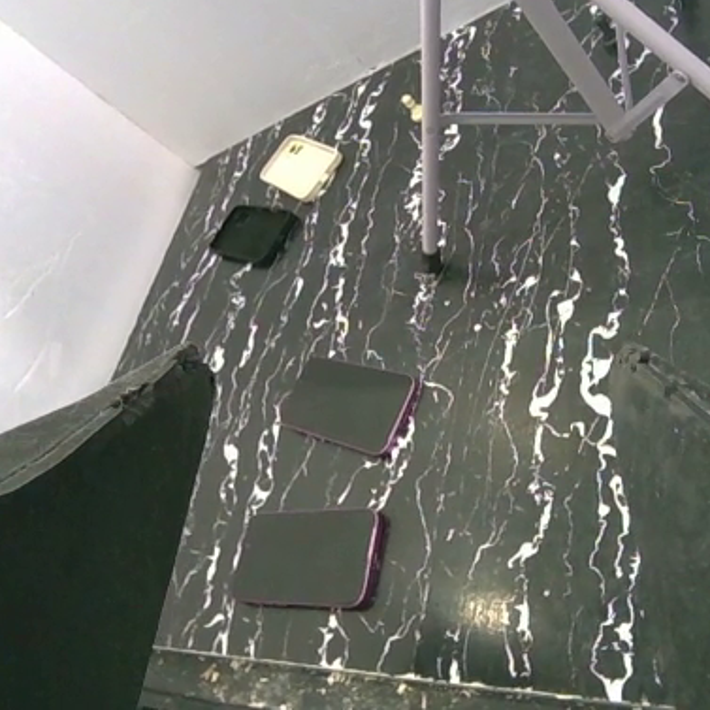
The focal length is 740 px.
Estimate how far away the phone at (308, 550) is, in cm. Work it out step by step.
Actual span ≈ 7.4 cm
Opposite edges: (306, 607), (310, 511)
Span in pixels = √((310 - 306)² + (607 - 511)²) = 96 px
Depth = focal length · actual span / span in pixels = 740 · 7.4 / 96 = 57.0 cm
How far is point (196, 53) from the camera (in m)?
1.027
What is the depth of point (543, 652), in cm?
42.2
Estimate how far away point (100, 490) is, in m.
0.097
